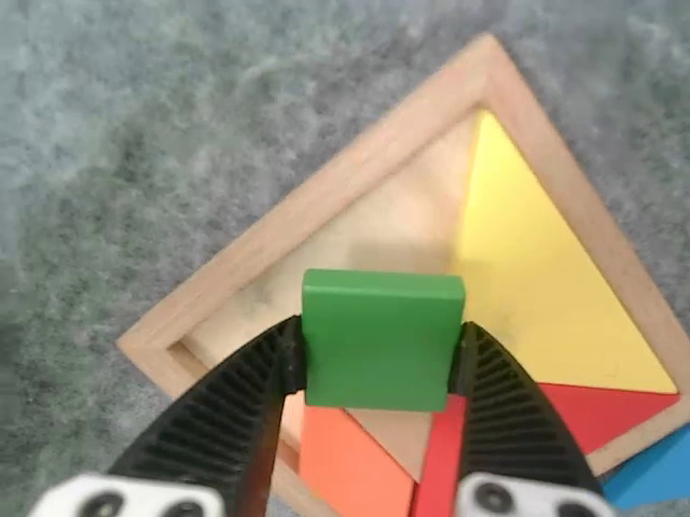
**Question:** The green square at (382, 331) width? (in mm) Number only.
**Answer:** 36

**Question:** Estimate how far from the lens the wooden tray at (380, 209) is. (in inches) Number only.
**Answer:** 5.2

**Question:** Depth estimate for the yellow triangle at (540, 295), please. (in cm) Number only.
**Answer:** 13.6

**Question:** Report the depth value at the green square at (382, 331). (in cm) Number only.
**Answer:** 11.7

